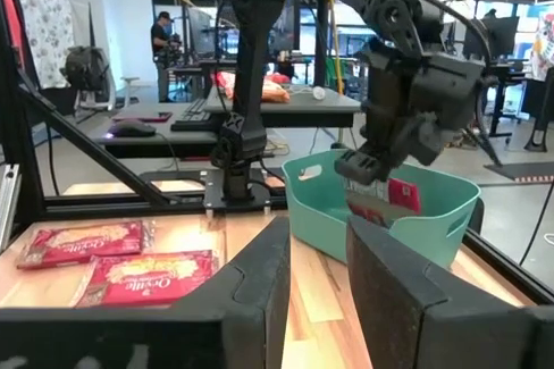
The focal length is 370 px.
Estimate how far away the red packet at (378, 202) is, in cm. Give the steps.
True size ≈ 10.7 cm
Endpoints: (347, 204), (420, 201)
Apparent size = √((420 - 347)² + (204 - 201)²) = 73 px
Depth = focal length × true size / apparent size = 370 × 10.7 / 73 = 54.2 cm
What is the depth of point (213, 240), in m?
0.600
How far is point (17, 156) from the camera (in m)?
0.597
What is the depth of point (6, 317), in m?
0.034
